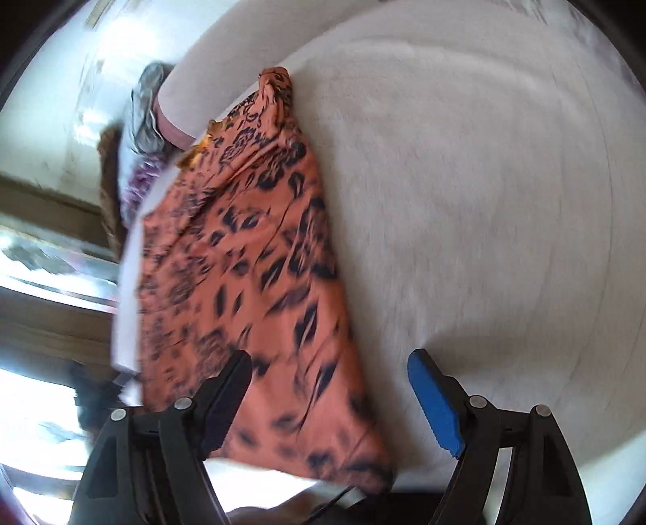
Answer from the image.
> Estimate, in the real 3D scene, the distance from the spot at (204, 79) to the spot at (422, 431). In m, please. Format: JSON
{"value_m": 0.756}
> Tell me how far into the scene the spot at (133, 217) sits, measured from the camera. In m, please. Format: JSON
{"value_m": 0.717}
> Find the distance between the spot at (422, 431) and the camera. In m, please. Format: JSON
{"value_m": 0.108}
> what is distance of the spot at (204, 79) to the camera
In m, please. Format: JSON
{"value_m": 0.425}
